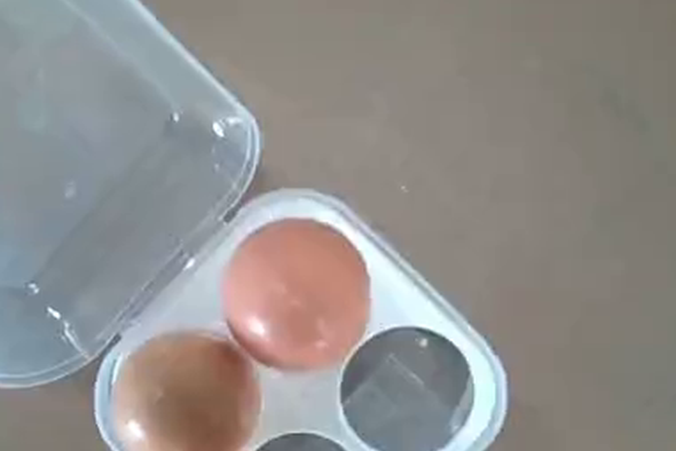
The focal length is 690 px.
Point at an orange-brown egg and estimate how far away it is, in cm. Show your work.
Pixel: (185, 391)
Edges: (112, 403), (259, 403)
Span in pixels = 259 - 112 = 147 px
True span ≈ 4.3 cm
Depth = focal length * true span / span in pixels = 690 * 4.3 / 147 = 20.2 cm
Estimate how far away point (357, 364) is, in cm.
23.3
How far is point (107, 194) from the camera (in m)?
0.203
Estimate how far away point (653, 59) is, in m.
0.225
